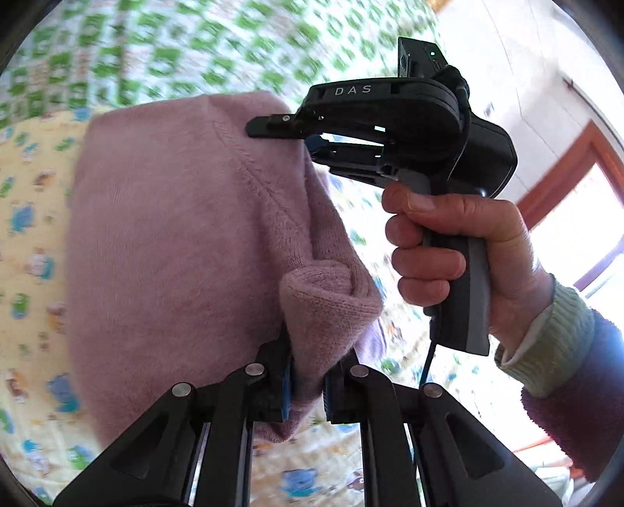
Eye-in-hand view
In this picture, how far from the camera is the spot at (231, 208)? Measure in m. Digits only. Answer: 0.114
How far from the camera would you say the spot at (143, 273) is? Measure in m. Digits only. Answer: 0.098
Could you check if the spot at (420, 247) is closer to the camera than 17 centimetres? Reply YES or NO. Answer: YES
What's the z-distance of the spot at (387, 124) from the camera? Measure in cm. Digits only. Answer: 8.7
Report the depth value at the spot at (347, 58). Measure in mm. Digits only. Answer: 275
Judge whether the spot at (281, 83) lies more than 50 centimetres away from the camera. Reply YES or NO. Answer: NO
